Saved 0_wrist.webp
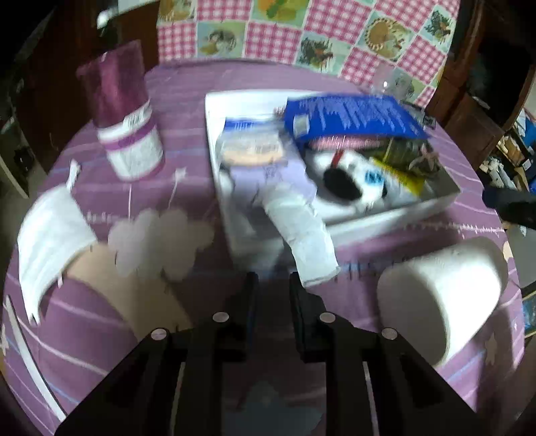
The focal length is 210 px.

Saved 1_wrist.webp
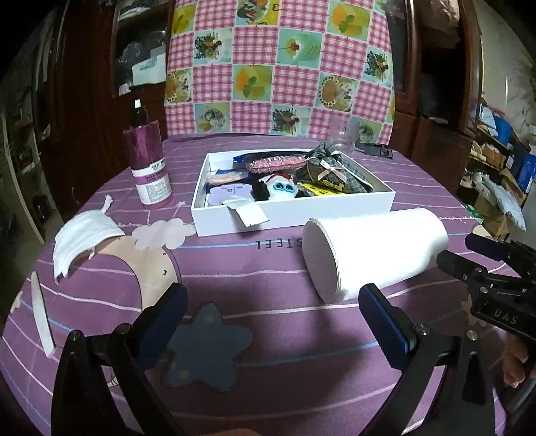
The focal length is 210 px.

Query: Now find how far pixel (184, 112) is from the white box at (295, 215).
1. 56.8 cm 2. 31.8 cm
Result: 1
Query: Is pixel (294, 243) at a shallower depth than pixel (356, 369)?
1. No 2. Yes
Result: 1
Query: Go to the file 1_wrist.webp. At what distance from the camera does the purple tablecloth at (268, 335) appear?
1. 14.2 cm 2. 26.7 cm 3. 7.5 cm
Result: 1
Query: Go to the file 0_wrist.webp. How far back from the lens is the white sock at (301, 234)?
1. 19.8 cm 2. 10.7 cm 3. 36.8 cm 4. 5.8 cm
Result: 2
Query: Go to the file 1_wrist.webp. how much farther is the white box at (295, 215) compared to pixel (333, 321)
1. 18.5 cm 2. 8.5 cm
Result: 2
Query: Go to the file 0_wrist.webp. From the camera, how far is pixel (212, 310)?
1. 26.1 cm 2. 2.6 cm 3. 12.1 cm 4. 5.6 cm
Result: 3
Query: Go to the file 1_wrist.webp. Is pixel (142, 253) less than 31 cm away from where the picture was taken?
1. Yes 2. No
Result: 1
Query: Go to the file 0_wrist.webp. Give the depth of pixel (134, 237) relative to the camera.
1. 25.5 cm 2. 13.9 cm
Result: 2
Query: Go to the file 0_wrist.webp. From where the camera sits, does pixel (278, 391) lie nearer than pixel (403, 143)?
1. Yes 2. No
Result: 1
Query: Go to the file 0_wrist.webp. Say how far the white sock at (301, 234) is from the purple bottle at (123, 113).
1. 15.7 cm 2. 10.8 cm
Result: 1
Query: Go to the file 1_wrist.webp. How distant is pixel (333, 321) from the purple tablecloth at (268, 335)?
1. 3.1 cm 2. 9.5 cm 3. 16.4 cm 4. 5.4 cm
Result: 4
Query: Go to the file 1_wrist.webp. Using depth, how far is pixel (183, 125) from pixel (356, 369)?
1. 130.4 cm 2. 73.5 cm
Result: 2
